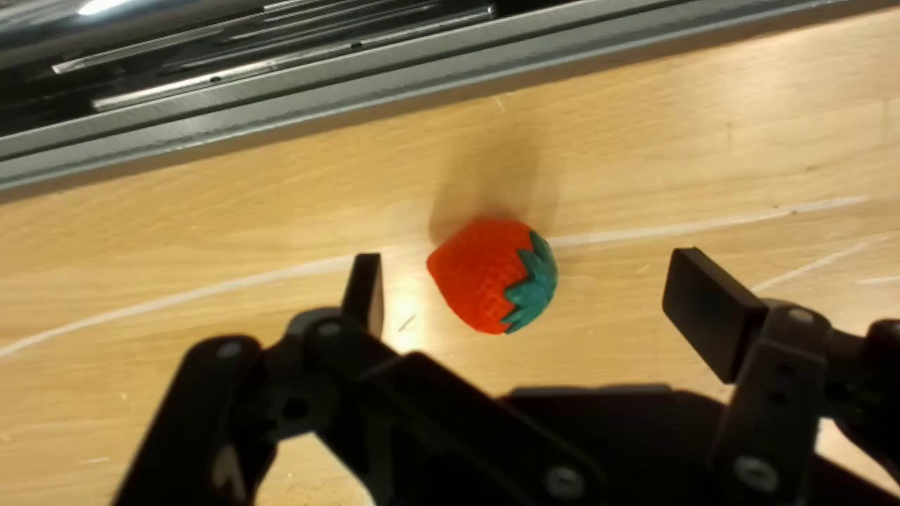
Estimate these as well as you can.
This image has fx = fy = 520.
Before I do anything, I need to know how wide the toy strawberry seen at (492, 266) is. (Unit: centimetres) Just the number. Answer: 4.0
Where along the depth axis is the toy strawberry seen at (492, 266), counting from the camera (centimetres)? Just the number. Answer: 16.8
